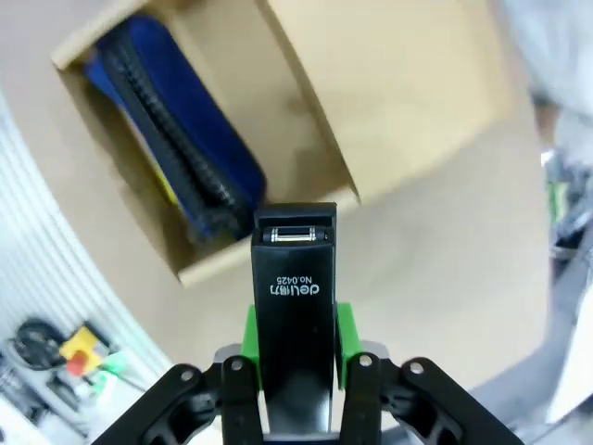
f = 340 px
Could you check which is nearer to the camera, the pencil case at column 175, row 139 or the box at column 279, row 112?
the pencil case
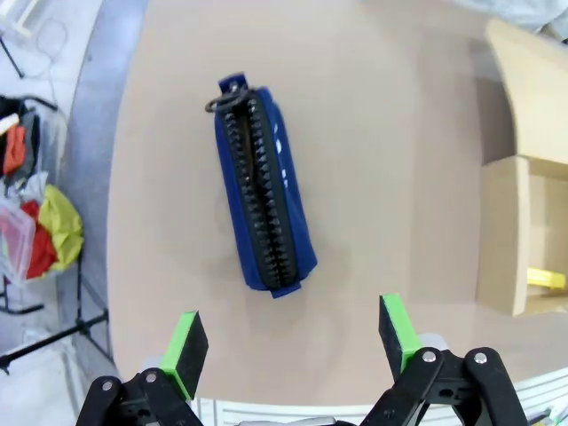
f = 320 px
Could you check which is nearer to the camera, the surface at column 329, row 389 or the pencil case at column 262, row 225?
the pencil case at column 262, row 225
